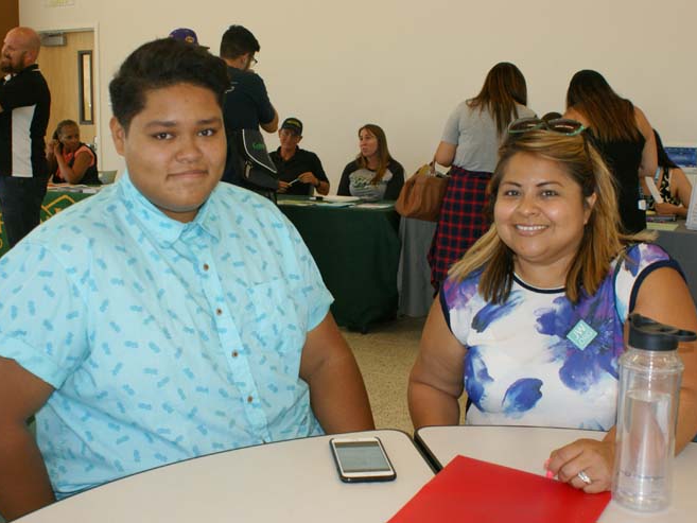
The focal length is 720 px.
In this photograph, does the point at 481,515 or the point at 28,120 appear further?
the point at 28,120

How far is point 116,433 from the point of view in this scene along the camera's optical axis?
47.8 inches

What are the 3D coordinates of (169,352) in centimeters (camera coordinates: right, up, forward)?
(-30, -15, 122)

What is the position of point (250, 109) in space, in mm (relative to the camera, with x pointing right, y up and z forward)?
(-496, 771, 3647)

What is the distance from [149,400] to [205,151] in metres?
0.46

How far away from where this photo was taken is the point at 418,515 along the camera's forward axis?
909 mm

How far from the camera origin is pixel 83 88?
772 centimetres

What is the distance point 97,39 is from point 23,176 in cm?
392

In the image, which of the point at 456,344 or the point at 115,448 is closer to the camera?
the point at 115,448

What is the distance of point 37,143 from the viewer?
3994 millimetres

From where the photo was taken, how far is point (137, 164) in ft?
4.29

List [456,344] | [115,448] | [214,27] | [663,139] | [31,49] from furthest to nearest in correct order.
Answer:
1. [214,27]
2. [663,139]
3. [31,49]
4. [456,344]
5. [115,448]

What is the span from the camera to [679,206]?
13.1 ft

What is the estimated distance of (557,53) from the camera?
534cm

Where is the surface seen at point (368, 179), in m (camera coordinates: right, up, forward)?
(0.15, 0.61, 5.32)

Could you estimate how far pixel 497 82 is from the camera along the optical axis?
3.75 metres

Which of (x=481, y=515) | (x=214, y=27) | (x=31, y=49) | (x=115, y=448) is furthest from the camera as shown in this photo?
(x=214, y=27)

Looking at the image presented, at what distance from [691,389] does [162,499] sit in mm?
908

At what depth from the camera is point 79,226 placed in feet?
4.01

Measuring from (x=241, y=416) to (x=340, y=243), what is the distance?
292cm

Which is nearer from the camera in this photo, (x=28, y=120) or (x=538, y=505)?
(x=538, y=505)

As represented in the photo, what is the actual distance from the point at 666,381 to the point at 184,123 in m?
0.90

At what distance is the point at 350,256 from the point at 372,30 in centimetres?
262
